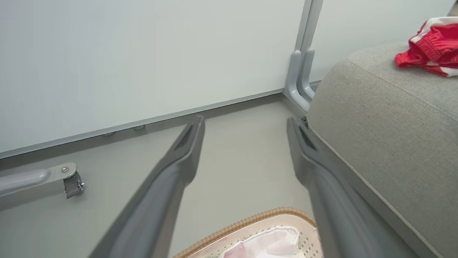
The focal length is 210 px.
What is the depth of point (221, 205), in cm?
53.3
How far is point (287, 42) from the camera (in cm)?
71.8
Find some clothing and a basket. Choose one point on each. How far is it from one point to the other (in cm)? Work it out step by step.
Clothing: pixel (446, 44), depth ≈ 35.5 cm
Basket: pixel (282, 216), depth ≈ 38.0 cm
Gap in the image plane ≈ 43.6 cm
Depth gap = 38.0 - 35.5 = 2.5 cm
Straight-line distance = sqrt(gap in the image plane^2 + depth gap^2) = sqrt(43.6^2 + 2.5^2) = 43.7 cm
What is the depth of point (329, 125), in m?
0.540
